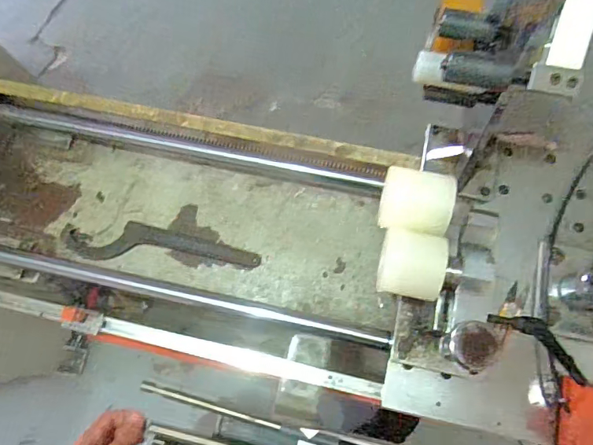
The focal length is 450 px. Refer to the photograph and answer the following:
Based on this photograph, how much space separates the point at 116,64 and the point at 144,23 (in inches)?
7.16

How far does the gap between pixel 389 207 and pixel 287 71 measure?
125.0 cm

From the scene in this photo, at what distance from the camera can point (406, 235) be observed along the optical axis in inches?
18.83

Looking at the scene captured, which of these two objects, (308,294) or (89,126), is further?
(89,126)

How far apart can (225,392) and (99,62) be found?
4.211 ft

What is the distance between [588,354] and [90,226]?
0.75 meters

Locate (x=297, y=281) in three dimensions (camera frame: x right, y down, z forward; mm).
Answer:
(2, 94, 717)

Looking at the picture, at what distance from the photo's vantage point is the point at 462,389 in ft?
1.90

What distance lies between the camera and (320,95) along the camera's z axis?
1638 mm

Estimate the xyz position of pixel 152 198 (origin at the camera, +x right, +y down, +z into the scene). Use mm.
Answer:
(-244, -40, 765)

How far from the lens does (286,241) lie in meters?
0.74

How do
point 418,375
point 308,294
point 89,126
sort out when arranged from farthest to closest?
point 89,126 → point 308,294 → point 418,375

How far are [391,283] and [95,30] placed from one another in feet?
5.55

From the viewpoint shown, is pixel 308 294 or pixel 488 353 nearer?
pixel 488 353

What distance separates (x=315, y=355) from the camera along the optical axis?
28.75 inches

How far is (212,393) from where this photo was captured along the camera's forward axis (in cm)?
141.4

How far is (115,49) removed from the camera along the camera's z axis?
5.546 feet

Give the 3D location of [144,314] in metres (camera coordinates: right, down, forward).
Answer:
(-0.438, 0.264, 1.304)

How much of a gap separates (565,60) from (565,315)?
1.075 ft

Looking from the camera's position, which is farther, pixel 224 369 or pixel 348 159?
pixel 224 369

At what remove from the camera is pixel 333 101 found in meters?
1.63

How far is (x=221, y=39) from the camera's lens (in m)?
1.62

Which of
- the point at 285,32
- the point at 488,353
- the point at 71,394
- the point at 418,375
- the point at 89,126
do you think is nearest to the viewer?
the point at 488,353
